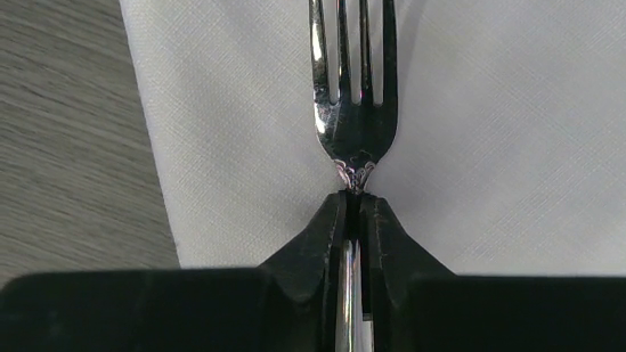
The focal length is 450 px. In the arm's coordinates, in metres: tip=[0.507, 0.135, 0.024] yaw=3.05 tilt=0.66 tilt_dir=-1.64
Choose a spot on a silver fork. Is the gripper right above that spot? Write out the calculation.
Silver fork: pixel (356, 128)
Spot straight below the gripper: (358, 207)
Offset right in the image ≈ -0.001 m
Offset up in the image ≈ 0.028 m
Image right, in the arm's axes = (cos(yaw), sin(yaw)) = (cos(3.05), sin(3.05)) = (-0.996, 0.091)
Image up, in the arm's axes = (-sin(yaw), cos(yaw)) = (-0.091, -0.996)
Move = offset right × image right + offset up × image up = -0.001 × (-0.996, 0.091) + 0.028 × (-0.091, -0.996) = (-0.002, -0.028) m
New position = tip + move = (0.507, 0.135) + (-0.002, -0.028) = (0.505, 0.107) m
Length of the move = √((-0.002)² + (-0.028)²) = 0.028 m
Lined up (within 0.02 m)? 0.028 ≥ 0.02, so no
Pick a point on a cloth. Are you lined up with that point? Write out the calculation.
Cloth: pixel (561, 147)
Spot straight below the gripper: (358, 207)
Offset right in the image ≈ 0.066 m
Offset up in the image ≈ 0.021 m
Image right, in the arm's axes = (cos(yaw), sin(yaw)) = (cos(3.05), sin(3.05)) = (-0.996, 0.091)
Image up, in the arm's axes = (-sin(yaw), cos(yaw)) = (-0.091, -0.996)
Move = offset right × image right + offset up × image up = 0.066 × (-0.996, 0.091) + 0.021 × (-0.091, -0.996) = (-0.068, -0.015) m
New position = tip + move = (0.507, 0.135) + (-0.068, -0.015) = (0.439, 0.120) m
Length of the move = √((-0.068)² + (-0.015)²) = 0.070 m
Lined up (within 0.02 m)? 0.070 ≥ 0.02, so no
